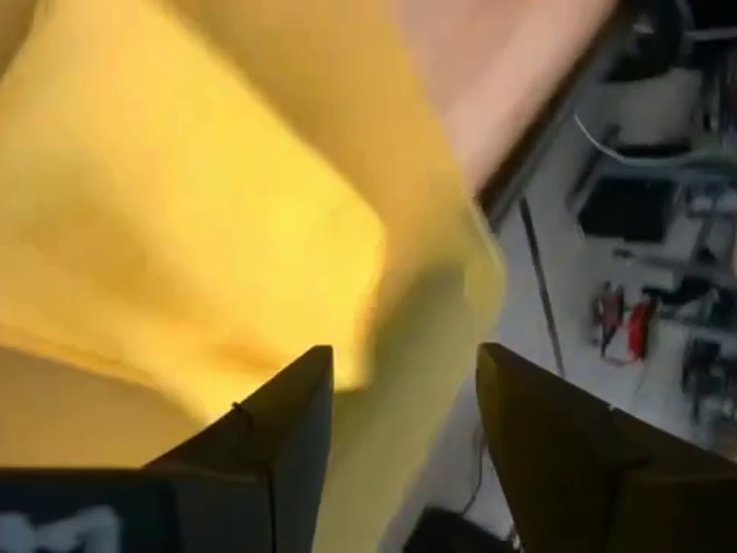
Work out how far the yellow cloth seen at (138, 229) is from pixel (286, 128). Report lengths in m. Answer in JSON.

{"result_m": 0.076}

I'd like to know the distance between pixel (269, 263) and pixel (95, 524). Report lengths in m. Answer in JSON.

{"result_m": 0.182}

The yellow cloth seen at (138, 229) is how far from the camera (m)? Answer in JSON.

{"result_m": 0.172}

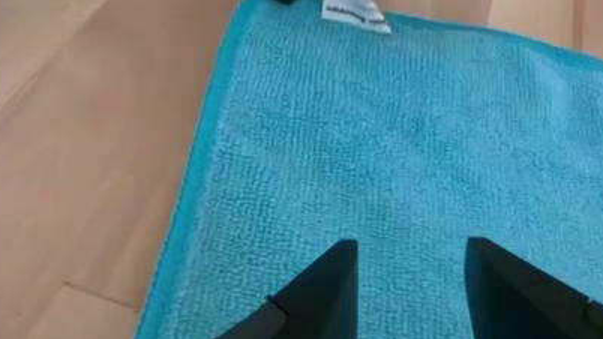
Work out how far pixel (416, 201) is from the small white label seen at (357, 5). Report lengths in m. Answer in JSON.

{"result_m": 0.094}

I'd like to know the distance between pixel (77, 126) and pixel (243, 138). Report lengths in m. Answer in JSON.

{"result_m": 0.050}

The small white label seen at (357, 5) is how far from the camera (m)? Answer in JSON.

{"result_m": 0.204}

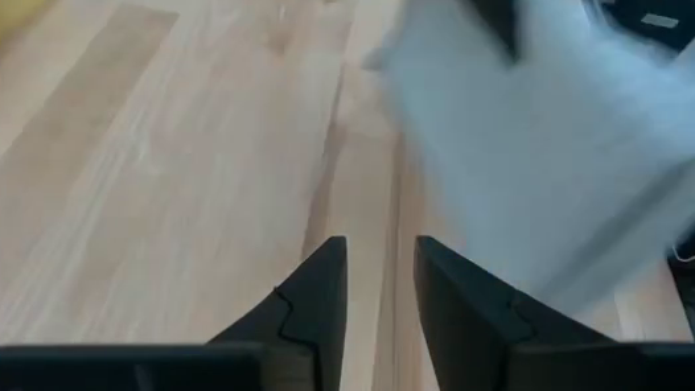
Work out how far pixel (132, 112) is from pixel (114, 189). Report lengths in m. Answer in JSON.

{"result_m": 0.062}

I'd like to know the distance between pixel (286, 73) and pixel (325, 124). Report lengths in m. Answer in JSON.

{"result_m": 0.058}

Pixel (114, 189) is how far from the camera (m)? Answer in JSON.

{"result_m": 0.250}

